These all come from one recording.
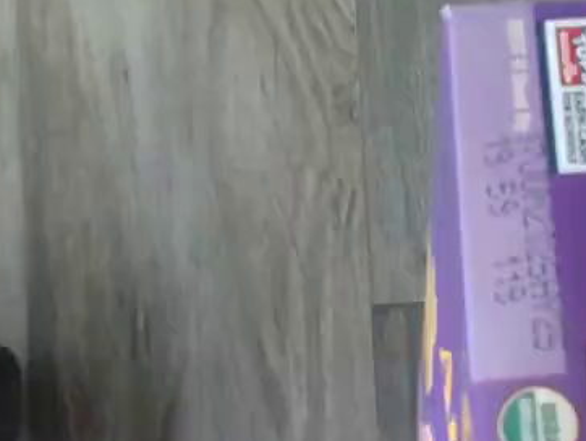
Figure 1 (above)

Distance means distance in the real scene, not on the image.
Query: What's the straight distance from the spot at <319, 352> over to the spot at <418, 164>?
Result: About 11.8 cm
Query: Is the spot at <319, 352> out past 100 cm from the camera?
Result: No
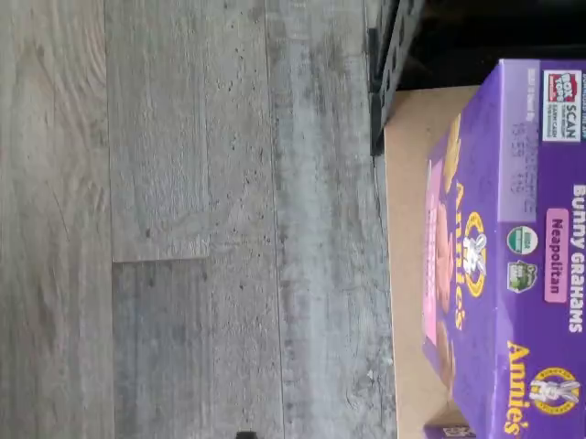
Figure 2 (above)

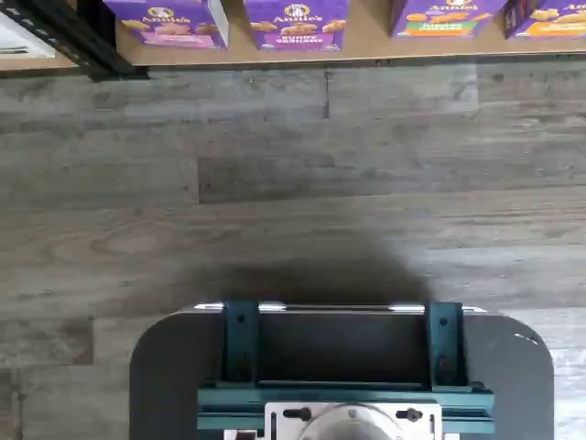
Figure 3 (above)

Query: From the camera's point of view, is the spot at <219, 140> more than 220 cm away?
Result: No
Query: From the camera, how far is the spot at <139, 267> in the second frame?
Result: About 47.4 cm
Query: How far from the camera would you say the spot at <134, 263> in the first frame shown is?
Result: About 56.1 cm
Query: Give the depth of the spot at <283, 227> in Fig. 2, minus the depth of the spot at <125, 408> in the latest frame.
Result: -52.2 cm
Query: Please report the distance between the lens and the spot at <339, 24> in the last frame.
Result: About 80.3 cm
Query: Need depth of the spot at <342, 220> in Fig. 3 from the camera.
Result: About 98.3 cm
